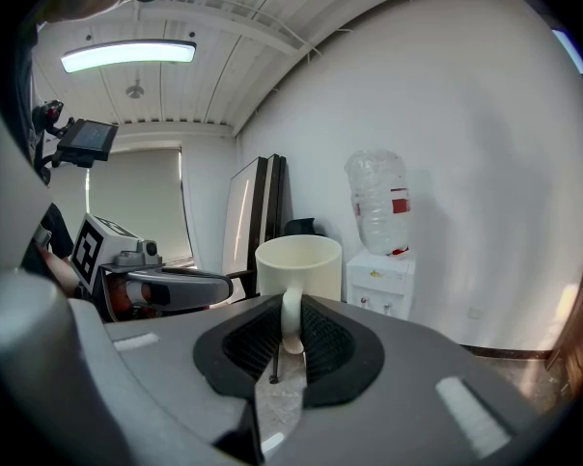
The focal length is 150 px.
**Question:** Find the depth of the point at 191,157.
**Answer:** 1878 millimetres

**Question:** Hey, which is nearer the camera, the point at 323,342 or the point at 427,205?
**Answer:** the point at 323,342

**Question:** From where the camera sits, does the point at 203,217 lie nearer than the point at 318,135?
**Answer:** no

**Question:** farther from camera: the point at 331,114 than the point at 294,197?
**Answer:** no

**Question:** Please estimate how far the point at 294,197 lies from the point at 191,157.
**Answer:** 1844 millimetres

